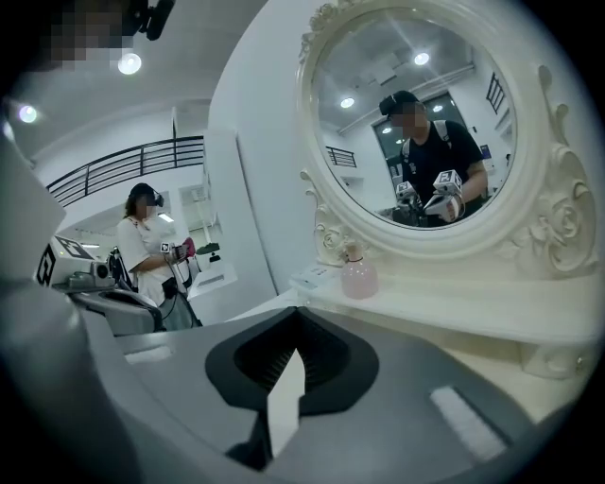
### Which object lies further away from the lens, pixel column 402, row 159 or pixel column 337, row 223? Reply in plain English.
In terms of distance to the camera, between pixel column 402, row 159 and pixel column 337, row 223 the larger belongs to pixel column 337, row 223.

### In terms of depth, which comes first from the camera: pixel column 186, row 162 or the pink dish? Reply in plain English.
I don't see any pink dish in this image.

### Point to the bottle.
column 359, row 277

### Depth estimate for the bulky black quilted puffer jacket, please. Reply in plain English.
I can't tell, because I don't see any bulky black quilted puffer jacket.

